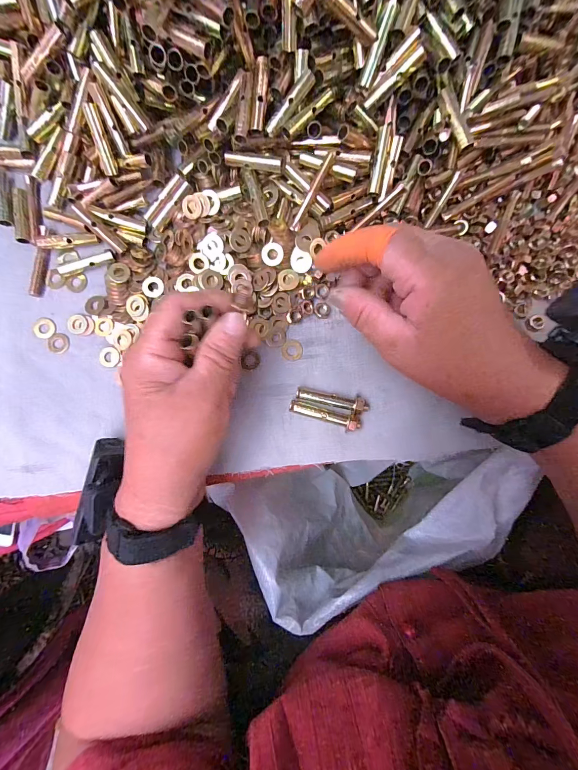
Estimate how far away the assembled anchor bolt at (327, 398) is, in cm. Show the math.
Endpoints: (296, 390), (369, 406)
Actual size ≈ 5.8 cm
Size in the image = √((369 - 296)² + (406 - 390)²) = 75 px
Focal length ≈ 330 px
Distance from the camera = focal length · actual size / size in the image = 330 · 5.8 / 75 = 25.5 cm
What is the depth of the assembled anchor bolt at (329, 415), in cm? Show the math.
Endpoints: (289, 406), (360, 426)
Actual size ≈ 5.7 cm
Size in the image = √((360 - 289)² + (426 - 406)²) = 74 px
Distance from the camera = focal length · actual size / size in the image = 330 · 5.7 / 74 = 25.4 cm
